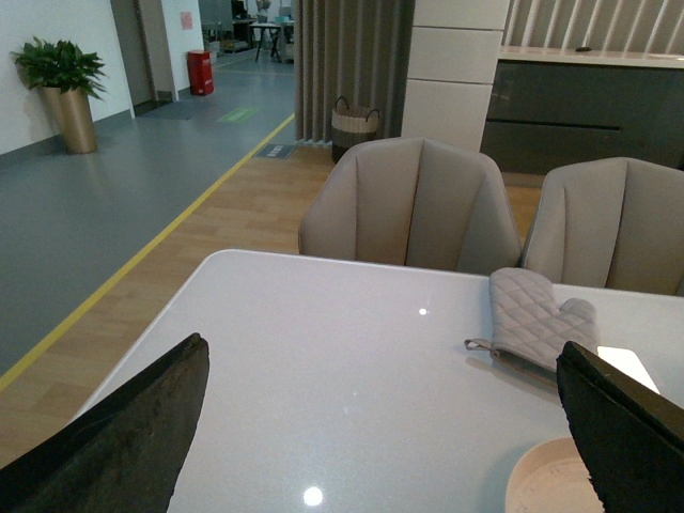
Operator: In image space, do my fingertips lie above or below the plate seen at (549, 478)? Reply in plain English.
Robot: The fingertips appear above the plate seen at (549, 478) in the photo.
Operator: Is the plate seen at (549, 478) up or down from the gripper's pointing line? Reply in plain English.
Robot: In the tool frame, the vertical direction toward the plate seen at (549, 478) is down.
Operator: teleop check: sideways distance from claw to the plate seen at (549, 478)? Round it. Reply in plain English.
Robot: Taken left-right from the claw, the plate seen at (549, 478) is located 20 cm right.
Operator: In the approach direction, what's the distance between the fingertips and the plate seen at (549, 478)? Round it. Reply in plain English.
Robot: Along where the gripper points, the separation between its tips and the plate seen at (549, 478) is 18 cm.
